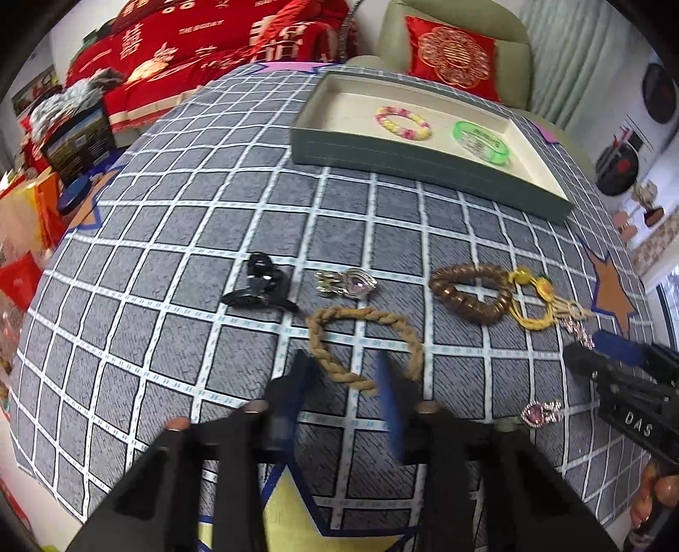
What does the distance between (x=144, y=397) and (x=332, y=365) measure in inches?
4.32

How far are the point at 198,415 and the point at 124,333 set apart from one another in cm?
7.5

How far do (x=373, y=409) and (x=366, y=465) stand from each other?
2.9 cm

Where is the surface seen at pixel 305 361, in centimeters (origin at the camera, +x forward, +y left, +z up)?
(11.2, 1.6, -3.2)

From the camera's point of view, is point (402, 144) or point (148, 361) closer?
point (148, 361)

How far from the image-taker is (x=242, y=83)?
1.032 ft

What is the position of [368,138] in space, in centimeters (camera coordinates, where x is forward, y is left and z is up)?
(17.2, -1.9, 11.4)

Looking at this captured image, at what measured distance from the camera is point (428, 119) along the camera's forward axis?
0.893ft

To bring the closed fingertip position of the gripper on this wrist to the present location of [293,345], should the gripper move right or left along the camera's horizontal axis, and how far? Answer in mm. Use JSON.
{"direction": "left", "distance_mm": 25}

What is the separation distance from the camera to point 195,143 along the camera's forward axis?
0.702 ft

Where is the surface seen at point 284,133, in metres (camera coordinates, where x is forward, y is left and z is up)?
(0.225, 0.058, 0.157)

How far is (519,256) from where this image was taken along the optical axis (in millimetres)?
176

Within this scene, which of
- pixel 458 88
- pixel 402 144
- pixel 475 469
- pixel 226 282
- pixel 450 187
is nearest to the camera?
pixel 475 469

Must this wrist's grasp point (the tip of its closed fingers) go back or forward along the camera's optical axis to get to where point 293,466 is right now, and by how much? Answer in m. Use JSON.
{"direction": "back", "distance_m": 0.029}

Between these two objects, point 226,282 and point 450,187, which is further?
point 450,187

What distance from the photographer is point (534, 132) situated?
375mm

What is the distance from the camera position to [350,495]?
0.317 ft

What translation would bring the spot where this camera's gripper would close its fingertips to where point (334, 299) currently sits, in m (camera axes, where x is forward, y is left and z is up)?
(0.015, 0.004, 0.030)

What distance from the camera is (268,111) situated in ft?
0.834

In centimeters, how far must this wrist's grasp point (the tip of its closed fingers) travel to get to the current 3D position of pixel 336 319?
2.2

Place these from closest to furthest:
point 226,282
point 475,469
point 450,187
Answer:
point 475,469, point 226,282, point 450,187

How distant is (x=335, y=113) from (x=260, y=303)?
24.2 cm

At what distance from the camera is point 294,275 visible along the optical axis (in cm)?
15.0

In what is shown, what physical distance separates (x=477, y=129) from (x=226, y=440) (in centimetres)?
38.3

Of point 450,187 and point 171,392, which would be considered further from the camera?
point 450,187

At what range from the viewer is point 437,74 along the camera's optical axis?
696mm
